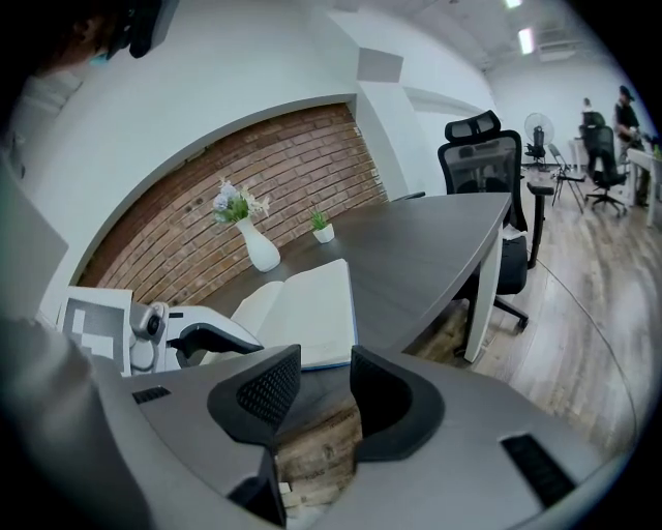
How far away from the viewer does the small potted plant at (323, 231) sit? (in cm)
48.3 cm.
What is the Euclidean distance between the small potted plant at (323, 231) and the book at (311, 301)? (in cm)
30.2 cm.
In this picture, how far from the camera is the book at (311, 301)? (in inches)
9.1 in.
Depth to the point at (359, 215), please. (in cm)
63.3 cm.
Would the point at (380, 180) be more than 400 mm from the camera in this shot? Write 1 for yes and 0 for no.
1
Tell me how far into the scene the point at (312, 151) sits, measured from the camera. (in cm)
75.9 cm.
